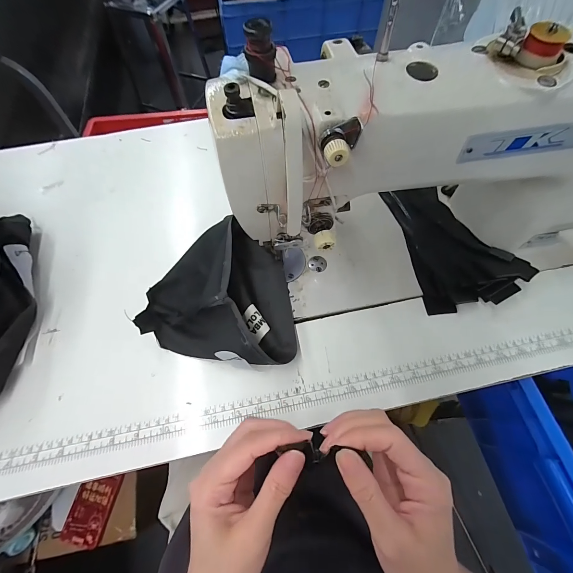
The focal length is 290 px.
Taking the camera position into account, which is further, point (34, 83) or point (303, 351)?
point (34, 83)

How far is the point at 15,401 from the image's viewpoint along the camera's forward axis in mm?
318

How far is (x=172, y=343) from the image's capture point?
0.327 m

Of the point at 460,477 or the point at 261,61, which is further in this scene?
the point at 460,477

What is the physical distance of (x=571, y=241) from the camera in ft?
1.033

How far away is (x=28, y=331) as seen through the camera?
0.346 m

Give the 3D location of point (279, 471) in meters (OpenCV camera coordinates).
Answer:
(-0.005, 0.122, 0.192)

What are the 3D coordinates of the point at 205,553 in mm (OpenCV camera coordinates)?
(-50, 166, 181)

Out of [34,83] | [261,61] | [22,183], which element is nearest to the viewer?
[261,61]

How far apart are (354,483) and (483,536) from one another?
945 millimetres

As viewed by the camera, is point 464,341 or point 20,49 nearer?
point 464,341

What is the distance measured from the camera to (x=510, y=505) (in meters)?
0.450

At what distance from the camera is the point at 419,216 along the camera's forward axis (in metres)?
0.398

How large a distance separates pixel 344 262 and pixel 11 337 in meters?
0.405

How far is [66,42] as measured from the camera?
1.611 meters

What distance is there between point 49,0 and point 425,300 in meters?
2.310

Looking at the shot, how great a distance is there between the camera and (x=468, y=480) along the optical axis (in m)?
0.847

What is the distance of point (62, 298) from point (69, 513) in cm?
48.2

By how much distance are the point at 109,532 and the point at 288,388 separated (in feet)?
1.804

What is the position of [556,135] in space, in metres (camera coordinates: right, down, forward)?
(0.203, -0.113, 0.219)

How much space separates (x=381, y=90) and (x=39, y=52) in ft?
6.105

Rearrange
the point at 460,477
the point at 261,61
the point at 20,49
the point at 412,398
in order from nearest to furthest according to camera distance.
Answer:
the point at 261,61
the point at 412,398
the point at 460,477
the point at 20,49

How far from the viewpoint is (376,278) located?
14.87 inches
